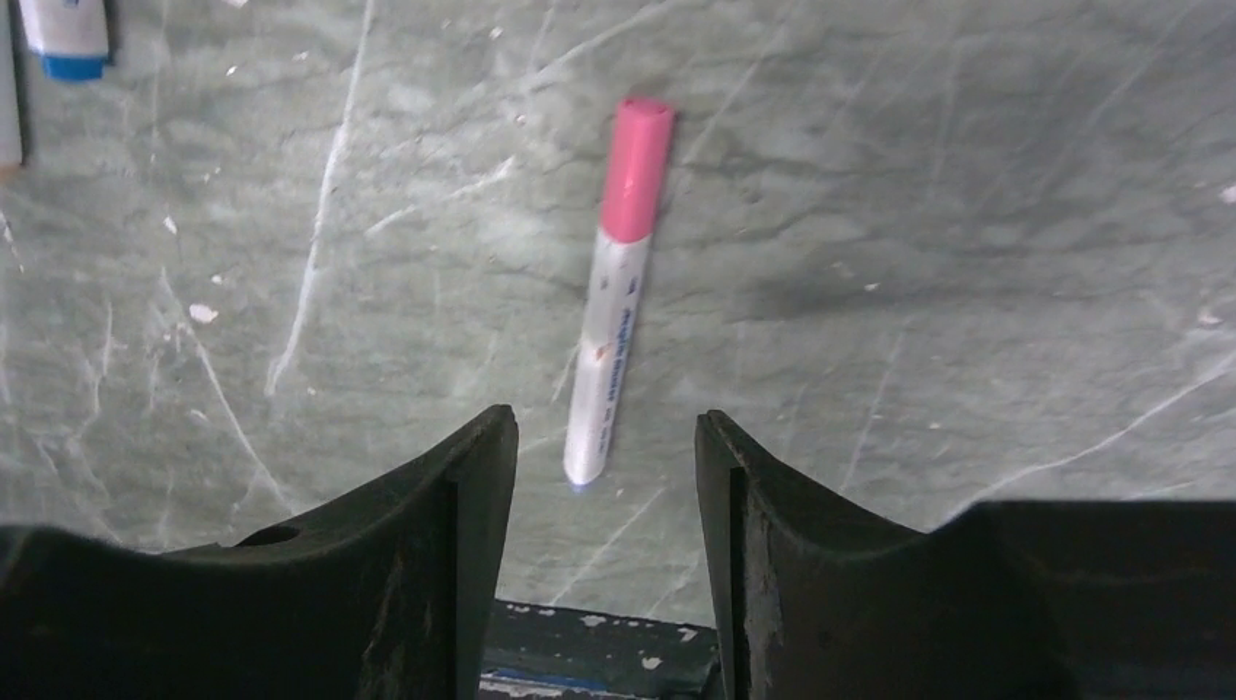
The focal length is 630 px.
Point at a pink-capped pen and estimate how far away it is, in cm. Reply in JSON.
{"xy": [617, 336], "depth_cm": 17.1}
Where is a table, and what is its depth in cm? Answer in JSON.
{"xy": [948, 218], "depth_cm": 14.9}
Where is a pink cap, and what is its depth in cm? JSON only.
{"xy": [639, 168], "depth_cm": 14.0}
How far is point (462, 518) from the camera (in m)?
0.103
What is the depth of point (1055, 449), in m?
0.192
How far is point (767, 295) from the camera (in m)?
0.167
